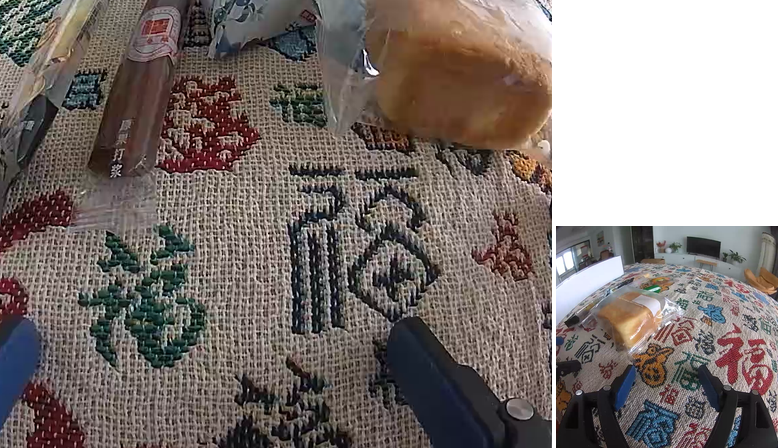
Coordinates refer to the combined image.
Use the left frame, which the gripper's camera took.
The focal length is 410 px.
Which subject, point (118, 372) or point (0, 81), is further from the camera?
point (0, 81)

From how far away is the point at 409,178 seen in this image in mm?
138

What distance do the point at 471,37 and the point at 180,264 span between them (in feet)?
0.368

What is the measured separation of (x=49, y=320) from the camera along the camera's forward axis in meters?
0.102

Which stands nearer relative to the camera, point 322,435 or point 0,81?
point 322,435

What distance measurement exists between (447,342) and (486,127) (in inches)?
2.98

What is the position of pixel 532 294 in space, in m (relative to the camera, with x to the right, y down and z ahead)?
(0.094, 0.026, 0.127)

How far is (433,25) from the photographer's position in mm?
106

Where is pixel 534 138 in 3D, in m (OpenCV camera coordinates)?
(0.104, -0.032, 0.137)

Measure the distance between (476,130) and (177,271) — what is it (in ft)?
0.376

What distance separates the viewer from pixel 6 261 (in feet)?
0.347

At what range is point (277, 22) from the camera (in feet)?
0.470

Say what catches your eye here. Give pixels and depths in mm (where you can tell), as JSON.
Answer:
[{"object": "long clear packet", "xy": [77, 37]}, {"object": "bagged bread loaf", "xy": [453, 58], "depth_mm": 109}, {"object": "brown sausage stick", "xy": [147, 76], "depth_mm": 119}]

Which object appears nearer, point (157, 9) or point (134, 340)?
point (134, 340)

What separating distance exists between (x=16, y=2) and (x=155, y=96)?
0.118 meters

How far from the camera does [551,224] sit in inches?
5.52

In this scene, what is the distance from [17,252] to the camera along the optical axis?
107 mm

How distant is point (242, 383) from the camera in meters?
0.105
